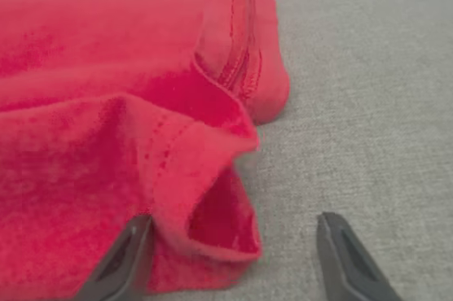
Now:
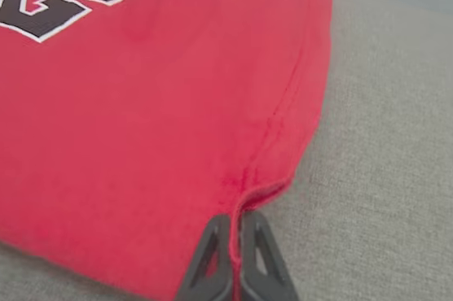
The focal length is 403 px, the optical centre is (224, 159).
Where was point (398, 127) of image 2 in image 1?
out of view
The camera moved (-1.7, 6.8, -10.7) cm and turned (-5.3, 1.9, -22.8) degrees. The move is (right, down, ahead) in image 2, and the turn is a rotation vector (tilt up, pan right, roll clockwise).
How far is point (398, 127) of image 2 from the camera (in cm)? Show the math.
In image 1: out of view, so can't triangulate
Depth by eye: about 22.6 cm
